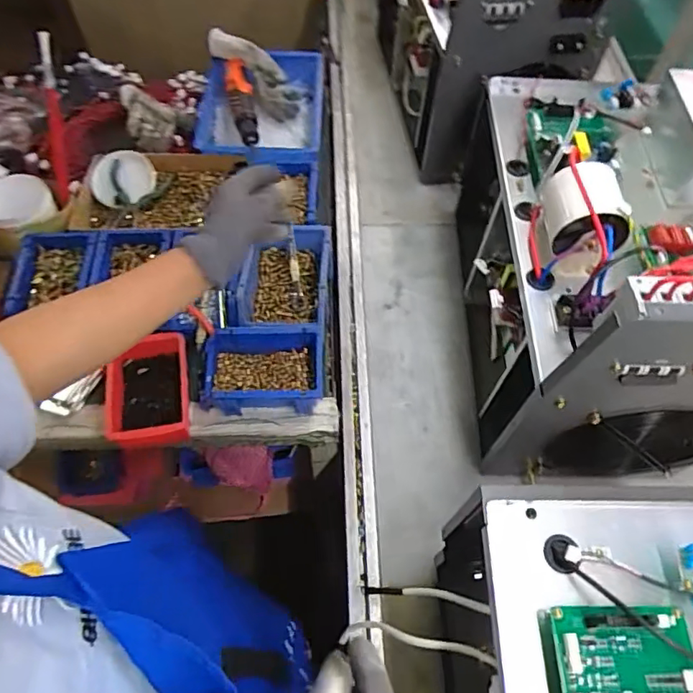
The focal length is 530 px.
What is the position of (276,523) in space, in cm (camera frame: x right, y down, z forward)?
(-13.7, 34.6, 103.1)

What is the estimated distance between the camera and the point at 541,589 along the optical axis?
19.25 inches

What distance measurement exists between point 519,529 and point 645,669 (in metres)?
0.156

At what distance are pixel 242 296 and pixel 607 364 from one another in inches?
18.96

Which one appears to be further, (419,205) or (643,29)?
(643,29)

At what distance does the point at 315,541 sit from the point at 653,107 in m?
0.893

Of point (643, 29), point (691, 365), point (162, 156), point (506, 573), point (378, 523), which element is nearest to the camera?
point (691, 365)

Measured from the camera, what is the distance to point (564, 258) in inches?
22.01

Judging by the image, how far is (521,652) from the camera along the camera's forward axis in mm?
467

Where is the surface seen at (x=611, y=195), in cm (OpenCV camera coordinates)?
(26.1, -14.8, 51.5)

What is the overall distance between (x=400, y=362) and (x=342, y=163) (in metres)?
0.439

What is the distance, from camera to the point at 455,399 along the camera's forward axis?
2.521 ft

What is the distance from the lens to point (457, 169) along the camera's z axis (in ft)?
3.146

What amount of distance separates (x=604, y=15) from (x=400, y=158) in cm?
39.3

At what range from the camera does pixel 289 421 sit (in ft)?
2.354

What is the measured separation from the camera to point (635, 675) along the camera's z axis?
36.5cm

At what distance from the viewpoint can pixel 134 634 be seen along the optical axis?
0.257 m

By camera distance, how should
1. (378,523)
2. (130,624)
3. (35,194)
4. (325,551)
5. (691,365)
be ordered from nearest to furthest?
(130,624) → (691,365) → (378,523) → (35,194) → (325,551)

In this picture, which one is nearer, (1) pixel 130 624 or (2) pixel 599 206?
(1) pixel 130 624

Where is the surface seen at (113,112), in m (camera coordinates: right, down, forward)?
(-0.445, -0.447, 1.031)

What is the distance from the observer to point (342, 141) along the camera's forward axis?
1.050 meters

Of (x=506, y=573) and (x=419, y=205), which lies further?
(x=419, y=205)

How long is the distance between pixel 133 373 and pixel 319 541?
1.649ft
